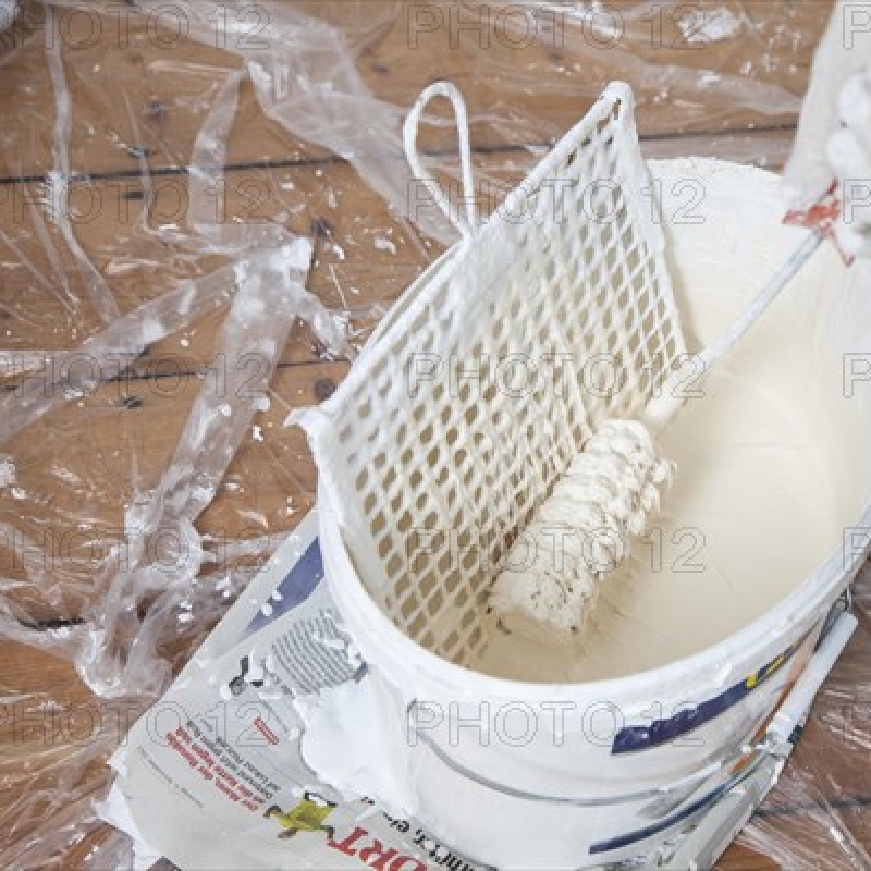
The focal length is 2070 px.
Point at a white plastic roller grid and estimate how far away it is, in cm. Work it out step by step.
Location: (501, 377)
Opposite edges: (375, 599), (632, 99)
Size in the image = sqrt((632 - 375)**2 + (599 - 99)**2) = 562 px
Physical size ~ 31.9 cm
Distance from the camera = focal length * physical size / size in the image = 2070 * 31.9 / 562 = 117.5 cm
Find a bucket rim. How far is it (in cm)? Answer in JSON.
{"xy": [700, 660], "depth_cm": 98.9}
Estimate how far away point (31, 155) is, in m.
1.474
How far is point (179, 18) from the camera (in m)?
1.544
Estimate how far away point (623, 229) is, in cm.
122.4
